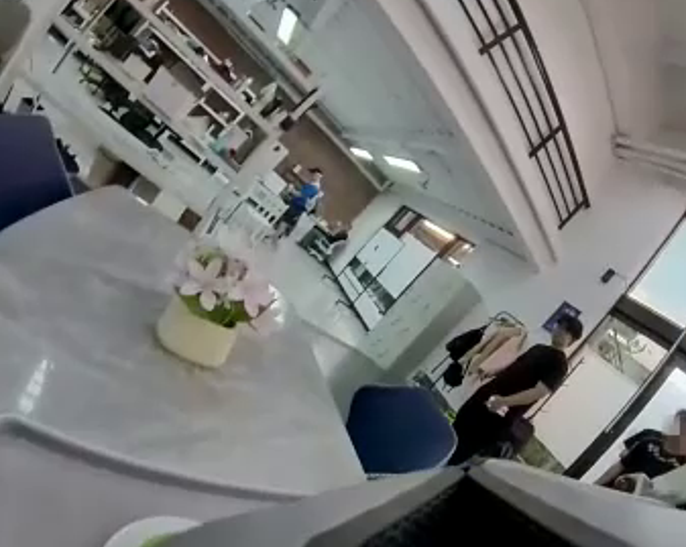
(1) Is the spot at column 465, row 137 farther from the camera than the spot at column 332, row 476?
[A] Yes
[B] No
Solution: [A]
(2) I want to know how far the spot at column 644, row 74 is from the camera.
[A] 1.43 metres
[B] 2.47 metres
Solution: [B]
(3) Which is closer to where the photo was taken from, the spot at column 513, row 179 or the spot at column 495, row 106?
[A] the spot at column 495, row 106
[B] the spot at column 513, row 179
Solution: [A]
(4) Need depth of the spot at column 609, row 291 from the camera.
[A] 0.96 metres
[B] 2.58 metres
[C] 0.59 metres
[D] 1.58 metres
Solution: [B]
